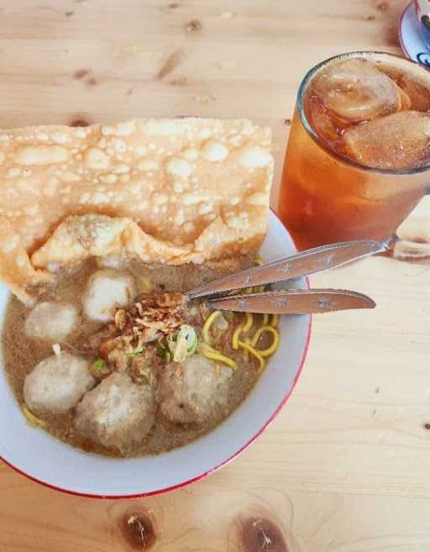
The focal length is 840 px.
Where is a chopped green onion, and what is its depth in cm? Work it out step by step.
Location: (183, 343)
Edge pixels: (175, 361), (191, 326)
Size in the image = √((191 − 175)² + (361 − 326)²) = 38 px
Real size ≈ 2.0 cm
Distance = focal length × real size / size in the image = 840 × 2.0 / 38 = 44.2 cm
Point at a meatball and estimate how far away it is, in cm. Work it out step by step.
Location: (117, 412)
Edge pixels: (76, 428), (154, 399)
Size in the image = √((154 − 76)² + (428 − 399)²) = 83 px
Real size ≈ 4.1 cm
Distance = focal length × real size / size in the image = 840 × 4.1 / 83 = 41.5 cm
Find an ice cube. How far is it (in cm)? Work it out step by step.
Location: (356, 90)
Edge pixels: (313, 79), (401, 102)
Size in the image = √((401 − 313)² + (102 − 79)²) = 91 px
Real size ≈ 4.9 cm
Distance = focal length × real size / size in the image = 840 × 4.9 / 91 = 45.2 cm
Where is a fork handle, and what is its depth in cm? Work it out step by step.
Location: (292, 267)
Edge pixels: (186, 294), (383, 244)
Size in the image = √((383 − 186)² + (294 − 244)²) = 203 px
Real size ≈ 10.5 cm
Distance = focal length × real size / size in the image = 840 × 10.5 / 203 = 43.4 cm
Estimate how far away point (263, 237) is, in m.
0.459
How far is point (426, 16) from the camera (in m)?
0.581
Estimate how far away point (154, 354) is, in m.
0.443
